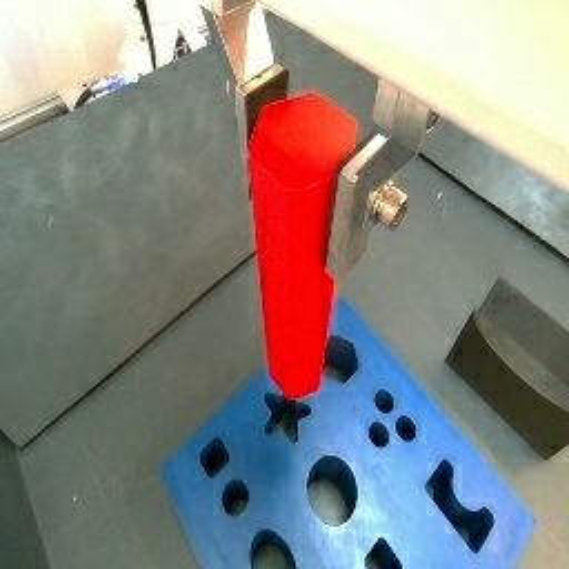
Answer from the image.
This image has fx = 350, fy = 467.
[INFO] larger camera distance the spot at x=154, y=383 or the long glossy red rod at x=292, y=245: spot at x=154, y=383
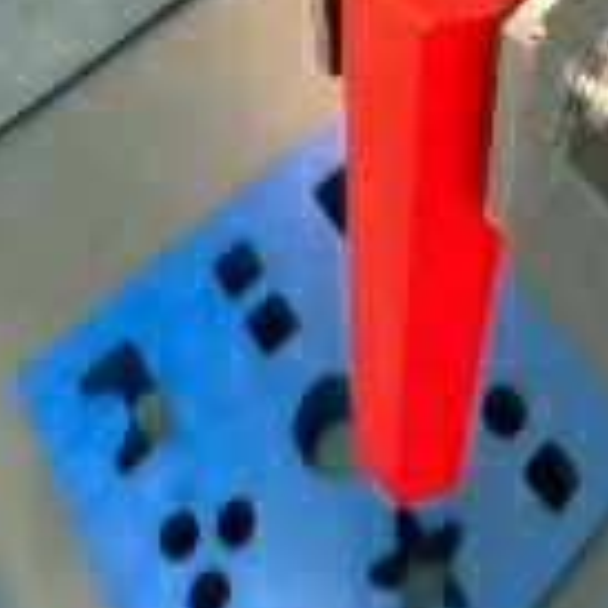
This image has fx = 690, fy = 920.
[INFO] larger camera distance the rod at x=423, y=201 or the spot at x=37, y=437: spot at x=37, y=437
